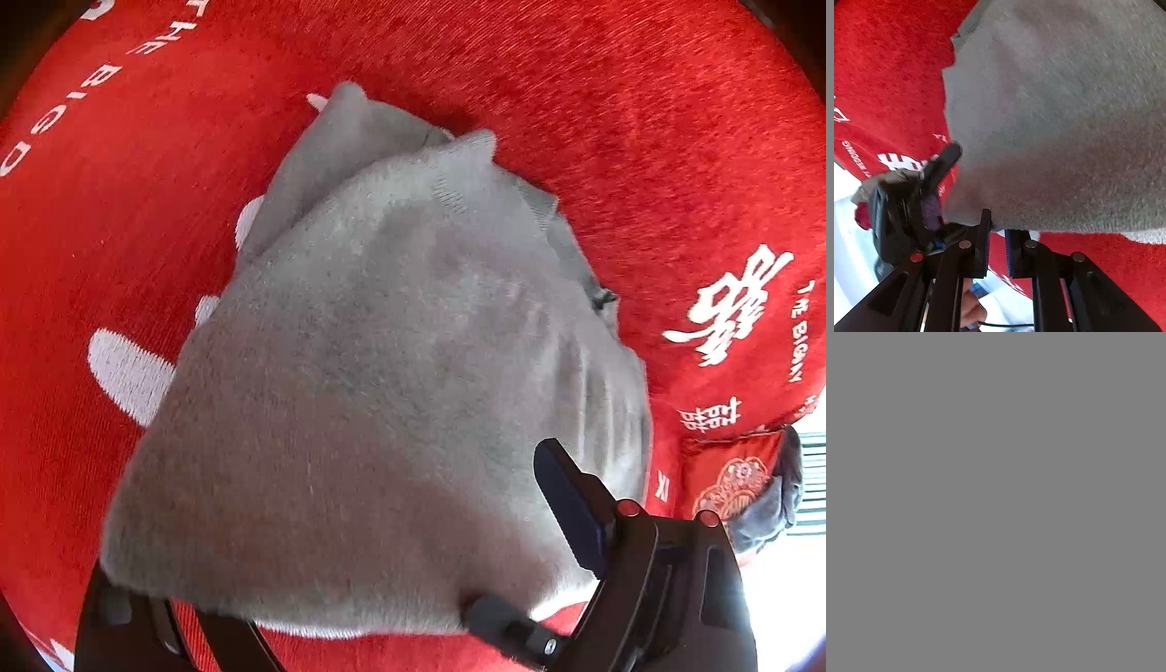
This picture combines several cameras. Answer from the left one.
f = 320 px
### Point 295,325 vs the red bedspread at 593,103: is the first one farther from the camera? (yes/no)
No

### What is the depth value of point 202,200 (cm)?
11.7 centimeters

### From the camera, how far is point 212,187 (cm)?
12.0 centimeters

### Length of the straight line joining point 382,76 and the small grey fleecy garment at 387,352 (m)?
0.188 meters

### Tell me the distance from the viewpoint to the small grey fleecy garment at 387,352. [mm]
125 millimeters

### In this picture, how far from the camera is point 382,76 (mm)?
156 millimeters

